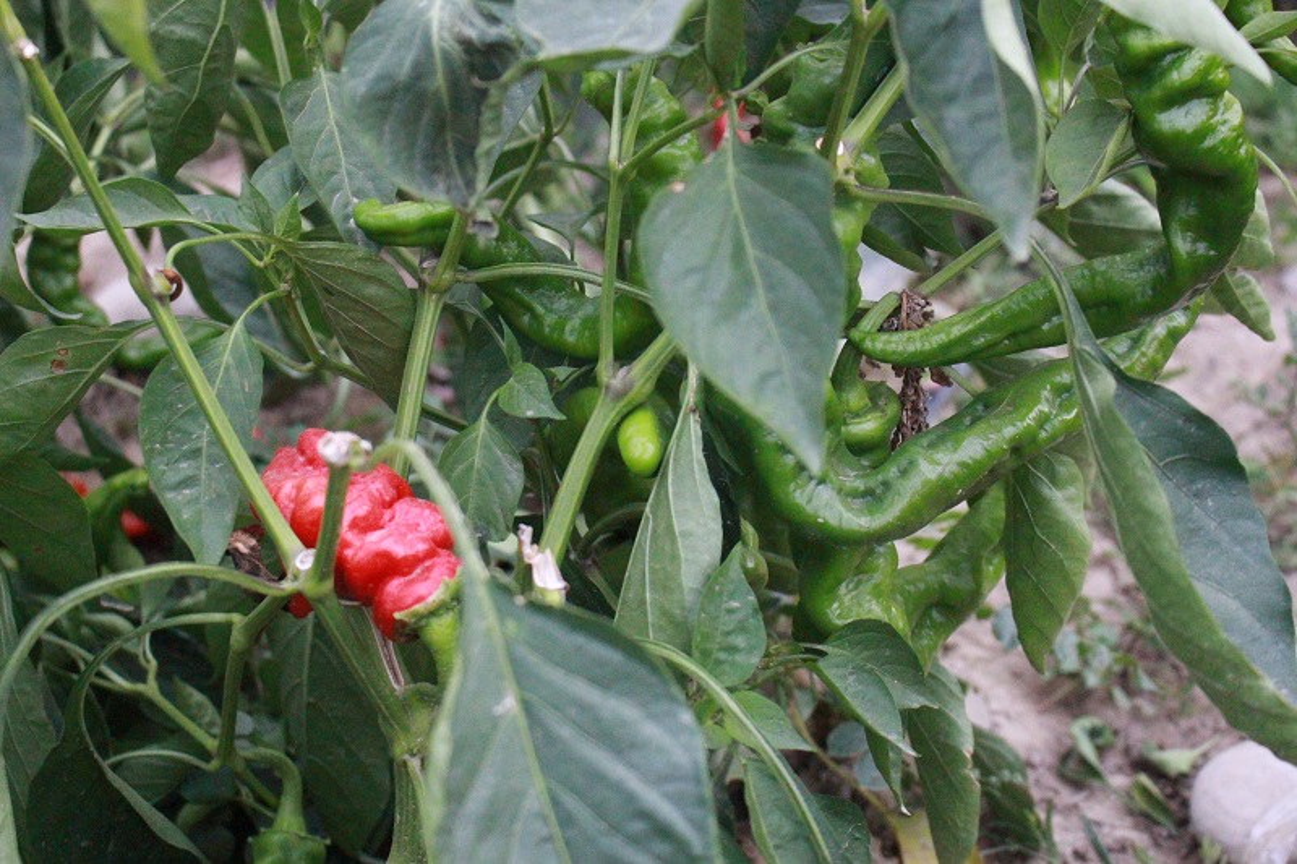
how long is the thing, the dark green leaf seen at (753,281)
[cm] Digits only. 8.6
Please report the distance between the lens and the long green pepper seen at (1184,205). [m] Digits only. 0.567
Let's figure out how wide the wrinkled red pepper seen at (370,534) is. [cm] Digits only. 5.1
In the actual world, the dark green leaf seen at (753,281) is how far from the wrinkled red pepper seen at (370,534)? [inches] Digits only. 5.7
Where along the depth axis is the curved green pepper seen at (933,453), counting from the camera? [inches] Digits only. 23.3
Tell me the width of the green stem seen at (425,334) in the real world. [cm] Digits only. 0.7
